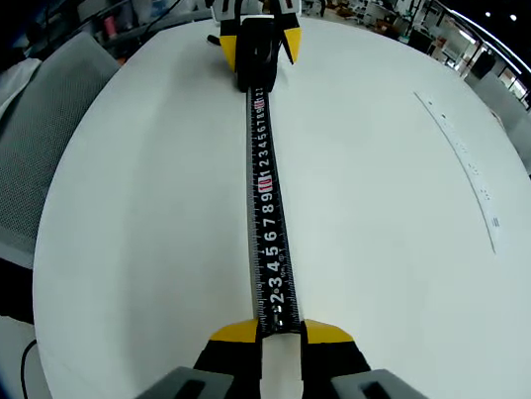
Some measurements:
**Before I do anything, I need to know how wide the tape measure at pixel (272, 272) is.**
Approximately 0.9 inches.

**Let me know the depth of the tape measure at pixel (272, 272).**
Approximately 4.9 inches.

